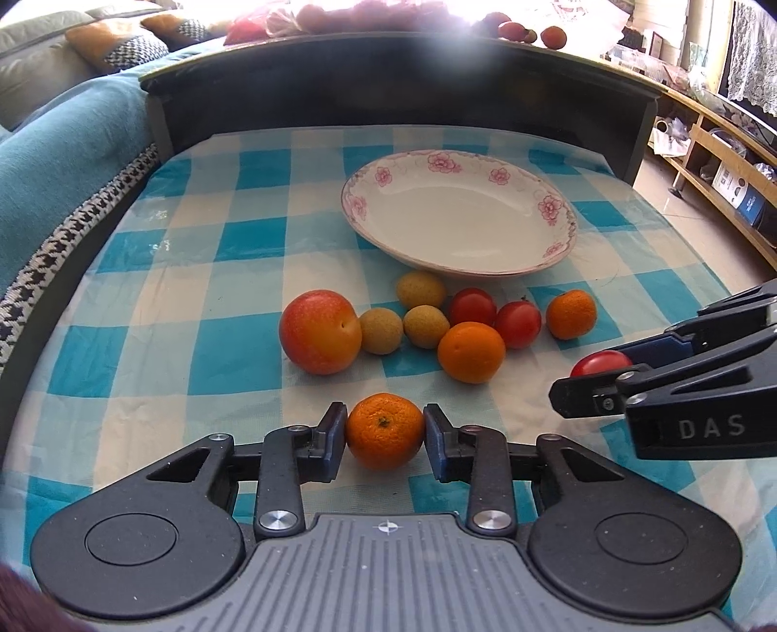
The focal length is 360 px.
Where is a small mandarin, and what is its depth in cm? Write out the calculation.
Location: (385, 438)
Endpoints: (385, 392), (385, 470)
Apparent size = 470 - 392 = 78 px
Real size ≈ 3.2 cm
Depth = focal length · real size / apparent size = 360 · 3.2 / 78 = 14.8 cm
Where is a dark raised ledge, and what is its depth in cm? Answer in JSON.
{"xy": [389, 87], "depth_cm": 31.9}
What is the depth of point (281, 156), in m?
0.344
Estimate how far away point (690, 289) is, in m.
0.243
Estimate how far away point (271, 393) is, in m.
0.185
